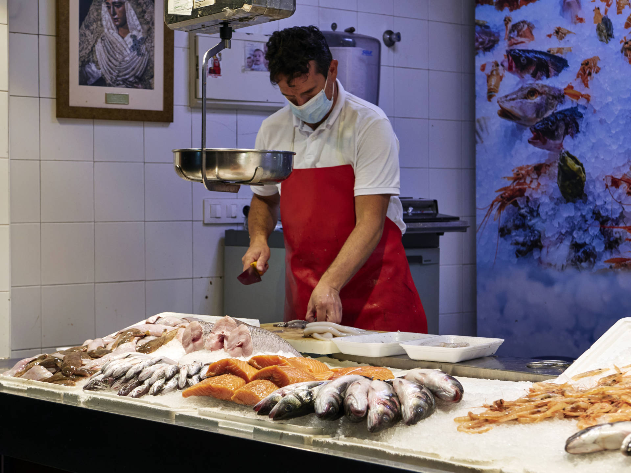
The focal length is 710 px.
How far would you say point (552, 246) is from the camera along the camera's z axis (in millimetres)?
4328

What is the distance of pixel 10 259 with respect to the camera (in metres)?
3.31

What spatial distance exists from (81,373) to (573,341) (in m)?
3.26

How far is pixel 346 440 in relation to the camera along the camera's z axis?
1201mm

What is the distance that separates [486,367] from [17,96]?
2779mm

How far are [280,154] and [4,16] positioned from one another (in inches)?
76.9

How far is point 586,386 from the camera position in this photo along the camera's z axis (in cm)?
140

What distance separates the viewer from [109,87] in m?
3.70

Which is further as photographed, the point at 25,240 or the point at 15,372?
the point at 25,240

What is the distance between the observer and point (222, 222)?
4023 mm

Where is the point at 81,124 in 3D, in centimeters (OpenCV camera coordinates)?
(-120, -57, 366)

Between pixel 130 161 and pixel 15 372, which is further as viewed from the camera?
pixel 130 161

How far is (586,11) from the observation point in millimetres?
4109

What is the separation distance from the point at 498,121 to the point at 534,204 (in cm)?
60

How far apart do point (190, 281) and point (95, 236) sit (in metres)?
0.58

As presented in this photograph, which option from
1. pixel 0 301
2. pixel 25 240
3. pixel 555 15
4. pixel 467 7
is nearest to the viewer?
pixel 0 301

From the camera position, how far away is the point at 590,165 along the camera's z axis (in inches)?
162

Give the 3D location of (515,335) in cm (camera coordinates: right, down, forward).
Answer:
(127, 63, 452)

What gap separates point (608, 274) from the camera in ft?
13.4

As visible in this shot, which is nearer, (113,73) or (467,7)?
(113,73)

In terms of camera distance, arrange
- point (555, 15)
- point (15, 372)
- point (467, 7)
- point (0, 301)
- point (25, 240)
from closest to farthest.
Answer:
point (15, 372) → point (0, 301) → point (25, 240) → point (555, 15) → point (467, 7)

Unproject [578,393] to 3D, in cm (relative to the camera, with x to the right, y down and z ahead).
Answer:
(48, 29, 131)

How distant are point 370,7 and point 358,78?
0.80 metres
